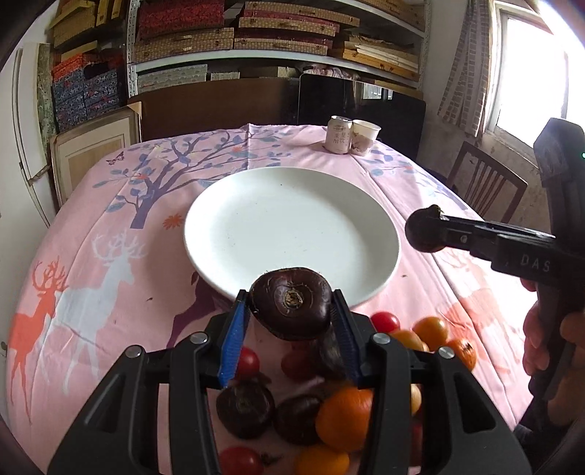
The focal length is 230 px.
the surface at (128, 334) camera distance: 16.5 cm
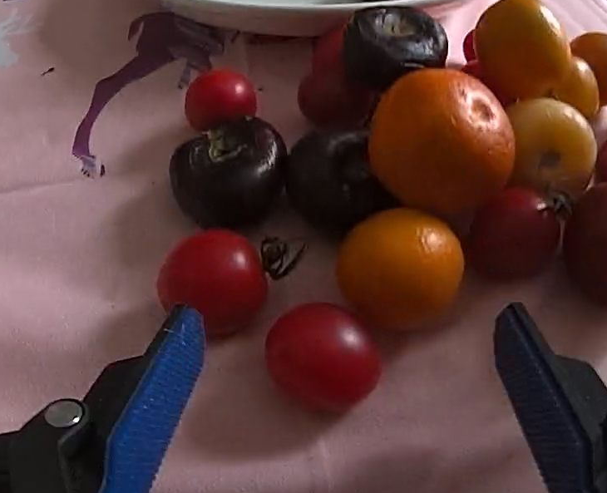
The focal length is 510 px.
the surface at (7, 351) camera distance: 15.2 cm
